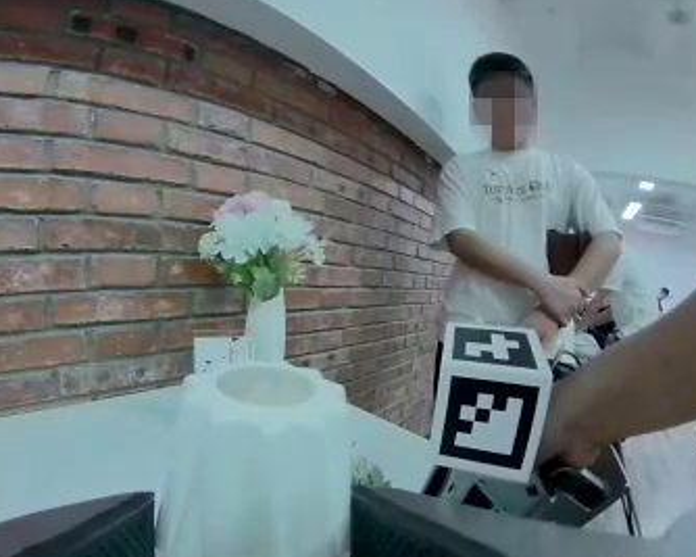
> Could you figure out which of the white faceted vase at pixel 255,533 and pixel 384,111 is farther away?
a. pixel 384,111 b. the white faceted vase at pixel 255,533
a
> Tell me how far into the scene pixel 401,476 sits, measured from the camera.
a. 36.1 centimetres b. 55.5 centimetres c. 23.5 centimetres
a
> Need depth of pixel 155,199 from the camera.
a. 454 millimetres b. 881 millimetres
a
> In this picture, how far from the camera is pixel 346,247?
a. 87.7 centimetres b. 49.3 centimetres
a
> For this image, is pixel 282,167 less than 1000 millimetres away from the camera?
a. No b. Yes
b
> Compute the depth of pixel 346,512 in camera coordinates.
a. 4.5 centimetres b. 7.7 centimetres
b
